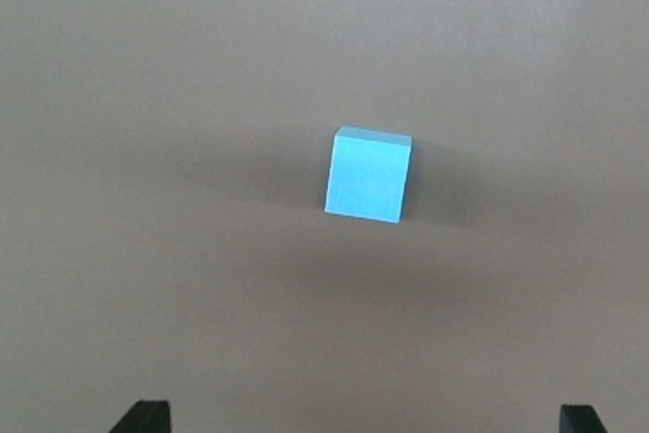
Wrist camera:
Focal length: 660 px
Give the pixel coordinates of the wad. I can't tell, because I don't see any wad.
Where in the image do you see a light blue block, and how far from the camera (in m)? (369, 175), 0.517 m
